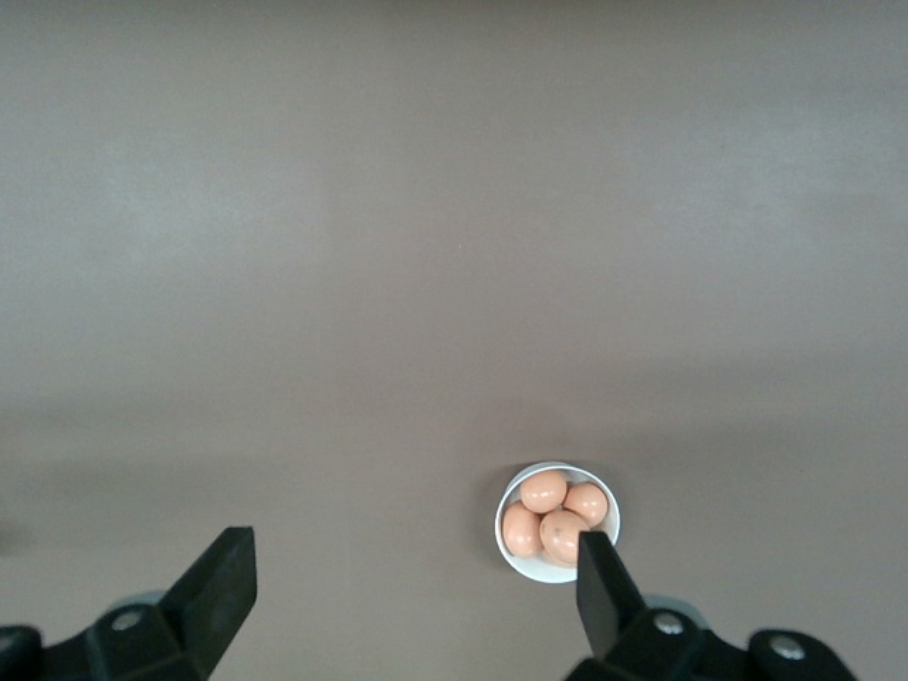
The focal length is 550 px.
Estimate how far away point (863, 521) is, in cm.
57.3
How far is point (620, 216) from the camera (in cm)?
52.6
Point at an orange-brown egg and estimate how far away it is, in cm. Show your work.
Pixel: (518, 524)
Edge pixels: (519, 502), (523, 556)
Size in pixels = √((523 - 519)² + (556 - 502)²) = 54 px
Physical size ≈ 4.9 cm
Distance = focal length × physical size / size in pixels = 550 × 4.9 / 54 = 49.9 cm
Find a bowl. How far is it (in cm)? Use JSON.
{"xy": [536, 568], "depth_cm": 52.3}
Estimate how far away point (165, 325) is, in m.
0.533
